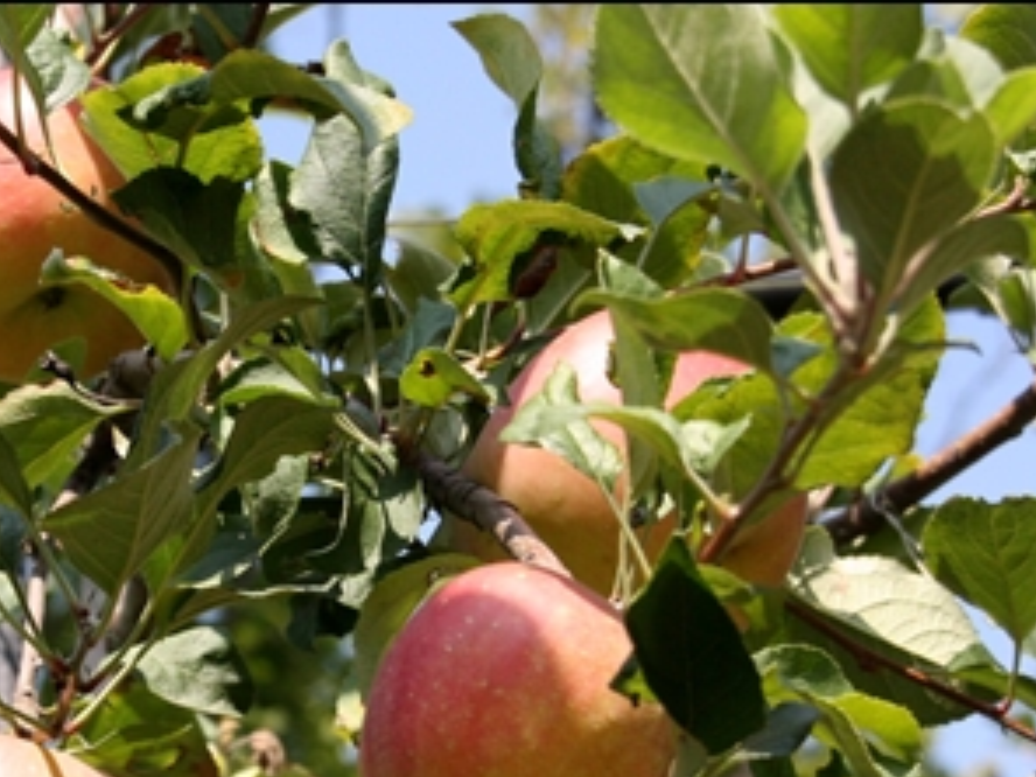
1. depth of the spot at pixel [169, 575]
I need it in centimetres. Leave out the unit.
79.7
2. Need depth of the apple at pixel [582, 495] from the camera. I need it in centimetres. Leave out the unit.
80.6
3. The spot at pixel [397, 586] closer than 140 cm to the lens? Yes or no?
Yes
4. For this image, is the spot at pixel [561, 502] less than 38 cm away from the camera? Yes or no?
No
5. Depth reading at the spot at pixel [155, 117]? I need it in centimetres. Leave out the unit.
80.6
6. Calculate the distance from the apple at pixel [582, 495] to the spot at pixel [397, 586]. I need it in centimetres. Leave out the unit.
5.1
